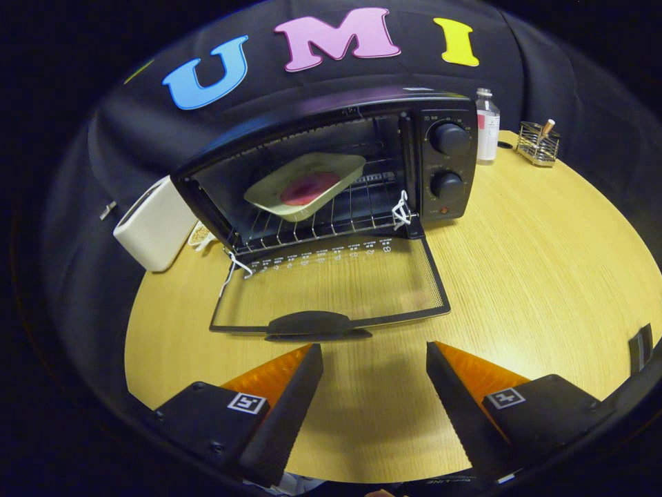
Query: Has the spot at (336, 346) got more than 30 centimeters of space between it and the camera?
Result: No.
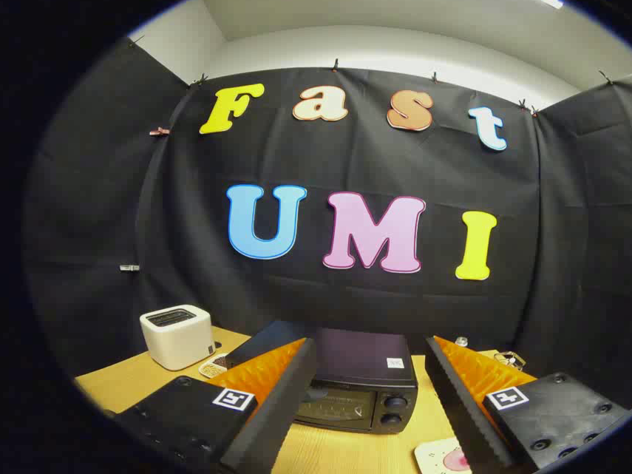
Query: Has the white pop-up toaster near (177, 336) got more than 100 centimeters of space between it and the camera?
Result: No.
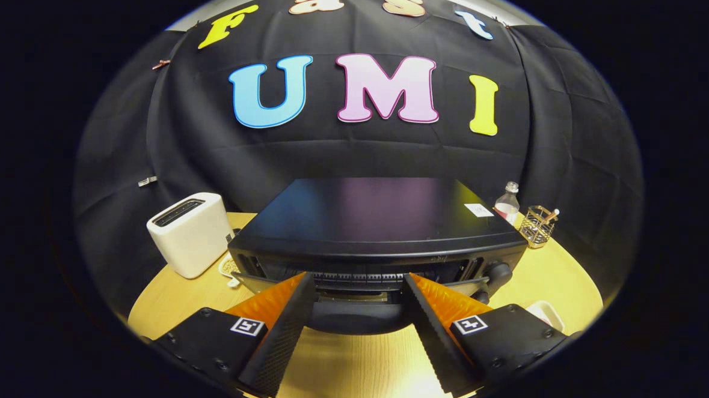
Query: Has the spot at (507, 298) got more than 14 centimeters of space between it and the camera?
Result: Yes.
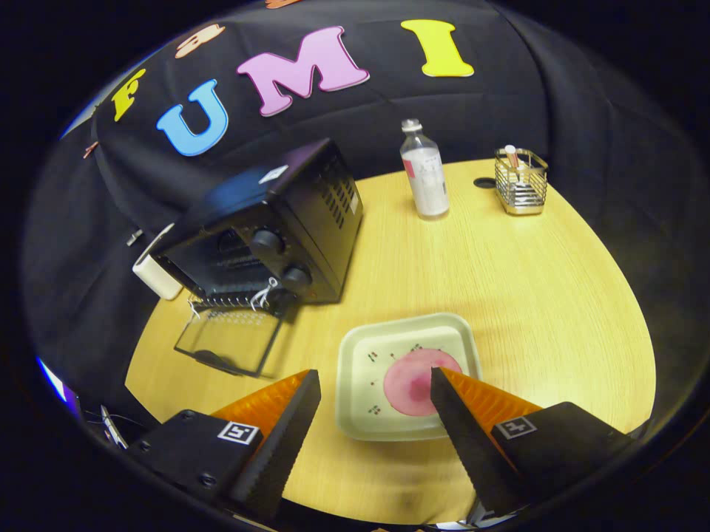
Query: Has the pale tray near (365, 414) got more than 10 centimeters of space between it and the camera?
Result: Yes.
